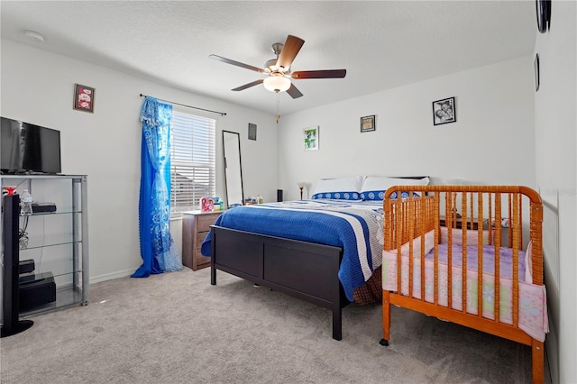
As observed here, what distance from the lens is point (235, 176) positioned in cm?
456

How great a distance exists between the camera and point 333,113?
458cm

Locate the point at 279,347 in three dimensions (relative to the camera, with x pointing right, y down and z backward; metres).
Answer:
(-0.05, 1.00, -1.77)

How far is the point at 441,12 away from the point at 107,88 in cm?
343

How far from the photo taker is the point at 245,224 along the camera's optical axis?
2.62 m

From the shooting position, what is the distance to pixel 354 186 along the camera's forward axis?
3.98 meters

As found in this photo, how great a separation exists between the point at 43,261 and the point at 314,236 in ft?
8.87

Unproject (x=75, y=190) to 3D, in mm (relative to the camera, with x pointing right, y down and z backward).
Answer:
(-2041, -13, -2641)

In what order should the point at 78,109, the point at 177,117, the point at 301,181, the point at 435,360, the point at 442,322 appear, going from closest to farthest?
the point at 435,360 → the point at 442,322 → the point at 78,109 → the point at 177,117 → the point at 301,181

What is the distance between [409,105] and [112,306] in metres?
4.08

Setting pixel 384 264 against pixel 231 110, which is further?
pixel 231 110

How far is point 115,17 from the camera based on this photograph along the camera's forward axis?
2.21 metres

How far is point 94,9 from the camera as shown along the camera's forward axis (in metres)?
2.12

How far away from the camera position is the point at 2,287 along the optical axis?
1.96m

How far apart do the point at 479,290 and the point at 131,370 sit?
1969 millimetres

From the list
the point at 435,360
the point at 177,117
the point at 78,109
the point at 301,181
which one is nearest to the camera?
the point at 435,360

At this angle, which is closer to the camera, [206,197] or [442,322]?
[442,322]

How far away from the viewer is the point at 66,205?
2857 millimetres

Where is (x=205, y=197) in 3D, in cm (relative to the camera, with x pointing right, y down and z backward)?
(-123, 9, -407)

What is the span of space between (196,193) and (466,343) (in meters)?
3.60

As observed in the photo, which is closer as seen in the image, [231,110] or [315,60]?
[315,60]

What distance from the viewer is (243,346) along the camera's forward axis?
1782 mm

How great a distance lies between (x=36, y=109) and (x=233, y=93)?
2.20m
